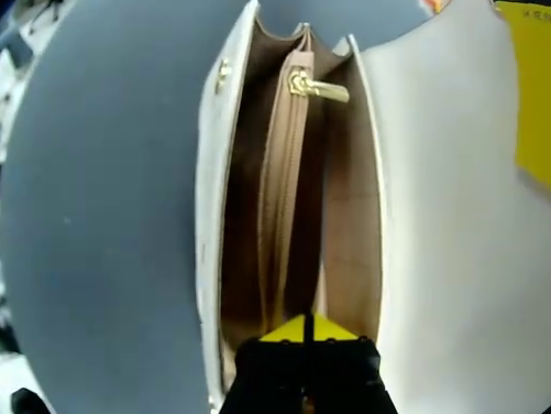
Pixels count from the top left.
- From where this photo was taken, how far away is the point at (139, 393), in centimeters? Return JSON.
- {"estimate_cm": 13.7}
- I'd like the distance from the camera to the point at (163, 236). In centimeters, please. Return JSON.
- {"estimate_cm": 16.4}
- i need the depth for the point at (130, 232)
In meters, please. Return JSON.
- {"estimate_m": 0.157}
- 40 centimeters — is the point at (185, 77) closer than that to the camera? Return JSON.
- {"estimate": true}
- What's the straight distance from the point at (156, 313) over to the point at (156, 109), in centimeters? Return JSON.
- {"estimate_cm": 16.6}
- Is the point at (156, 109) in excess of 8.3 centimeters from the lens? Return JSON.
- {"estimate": true}
